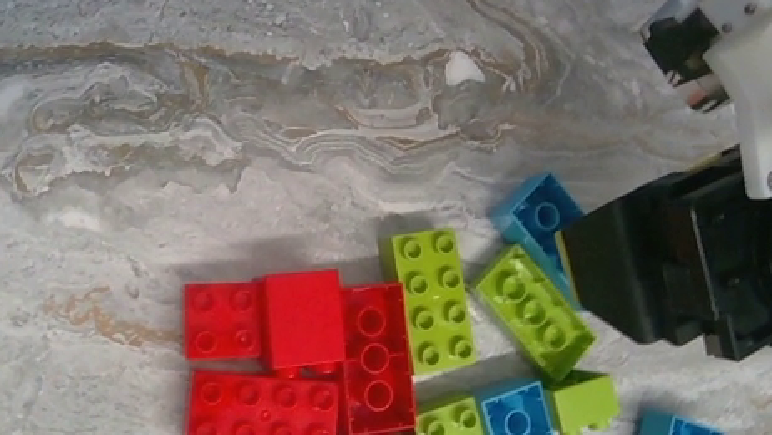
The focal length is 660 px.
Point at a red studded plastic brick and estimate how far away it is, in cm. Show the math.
Pixel: (239, 414)
Edge pixels: (189, 409), (336, 421)
Apparent span = √((336 − 189)² + (421 − 409)²) = 147 px
Real span ≈ 6.2 cm
Distance = focal length × real span / apparent span = 660 × 6.2 / 147 = 27.8 cm
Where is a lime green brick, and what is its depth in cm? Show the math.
Pixel: (420, 260)
Edge pixels: (415, 235), (442, 370)
Apparent span = √((442 − 415)² + (370 − 235)²) = 138 px
Real span ≈ 6.2 cm
Distance = focal length × real span / apparent span = 660 × 6.2 / 138 = 29.7 cm
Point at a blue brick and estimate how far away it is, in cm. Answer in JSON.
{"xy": [517, 424], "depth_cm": 30.4}
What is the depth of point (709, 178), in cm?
23.4
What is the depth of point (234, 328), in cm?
27.5
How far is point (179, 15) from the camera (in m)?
0.30
